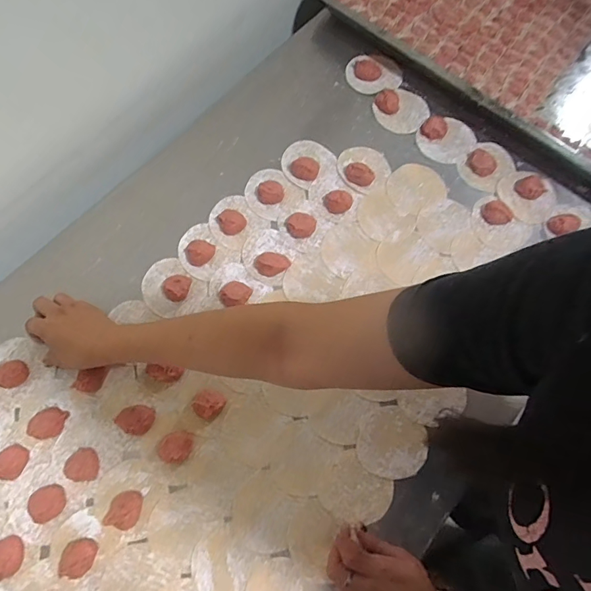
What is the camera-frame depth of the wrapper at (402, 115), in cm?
66.6
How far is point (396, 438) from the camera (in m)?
0.521
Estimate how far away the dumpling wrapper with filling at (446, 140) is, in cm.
65.1
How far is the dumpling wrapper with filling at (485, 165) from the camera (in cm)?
63.6
